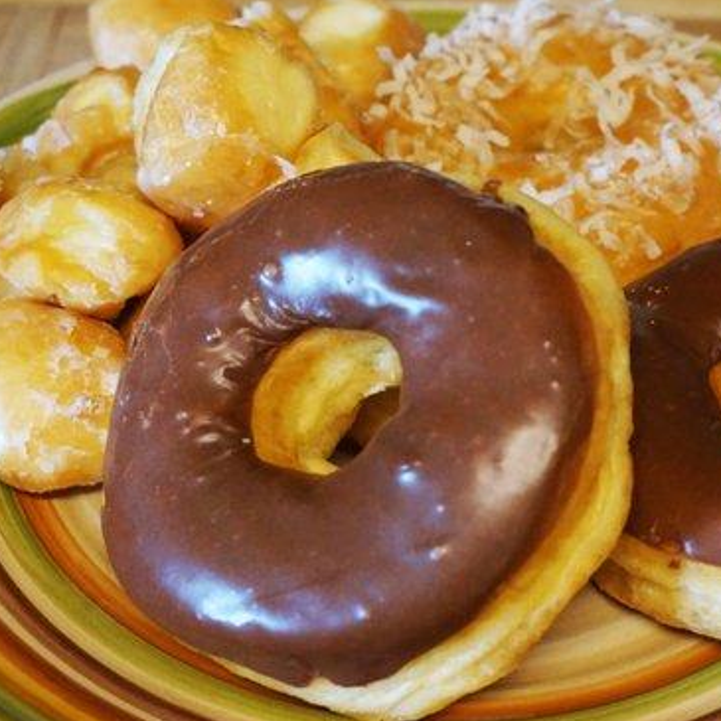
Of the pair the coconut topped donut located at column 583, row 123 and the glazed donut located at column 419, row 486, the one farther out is the coconut topped donut.
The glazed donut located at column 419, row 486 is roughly 4 inches across.
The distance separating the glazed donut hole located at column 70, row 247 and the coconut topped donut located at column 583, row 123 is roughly 5 inches.
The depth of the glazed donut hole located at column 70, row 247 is 16 inches.
